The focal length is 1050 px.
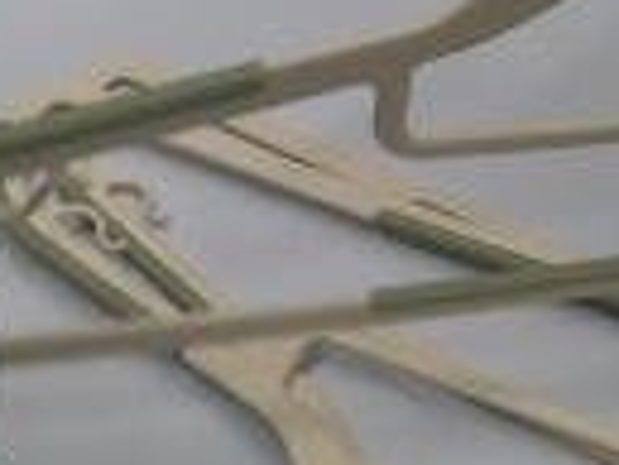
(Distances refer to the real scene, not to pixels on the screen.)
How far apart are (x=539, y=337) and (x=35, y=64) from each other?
0.700ft

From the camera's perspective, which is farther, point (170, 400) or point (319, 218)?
point (319, 218)

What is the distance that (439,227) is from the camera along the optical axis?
0.325m

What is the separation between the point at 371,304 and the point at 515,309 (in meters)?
0.046

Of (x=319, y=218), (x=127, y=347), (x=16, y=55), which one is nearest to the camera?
(x=127, y=347)

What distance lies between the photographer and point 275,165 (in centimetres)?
34.9

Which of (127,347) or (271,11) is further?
(271,11)

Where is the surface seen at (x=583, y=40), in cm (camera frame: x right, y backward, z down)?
(10.5, -40.1, -7.4)

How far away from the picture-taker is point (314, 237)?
32.8 centimetres

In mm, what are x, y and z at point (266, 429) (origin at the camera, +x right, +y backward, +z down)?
(-12, -279, 52)

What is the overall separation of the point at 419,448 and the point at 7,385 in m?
0.114

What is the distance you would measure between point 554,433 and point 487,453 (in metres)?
0.019

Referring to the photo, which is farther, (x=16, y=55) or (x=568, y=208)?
(x=16, y=55)

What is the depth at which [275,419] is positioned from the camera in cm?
27.7

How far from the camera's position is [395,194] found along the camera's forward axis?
1.117 ft

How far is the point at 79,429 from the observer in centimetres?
27.8

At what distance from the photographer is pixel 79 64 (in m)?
0.390

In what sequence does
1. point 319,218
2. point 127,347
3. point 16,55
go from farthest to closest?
point 16,55 > point 319,218 > point 127,347

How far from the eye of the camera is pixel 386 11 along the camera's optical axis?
41.5cm

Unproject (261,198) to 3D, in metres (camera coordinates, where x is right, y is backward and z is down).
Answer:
(-0.016, -0.340, -0.011)

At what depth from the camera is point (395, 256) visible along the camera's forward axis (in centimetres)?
32.3

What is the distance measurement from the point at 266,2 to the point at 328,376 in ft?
0.609

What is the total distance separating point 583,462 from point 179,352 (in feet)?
0.368
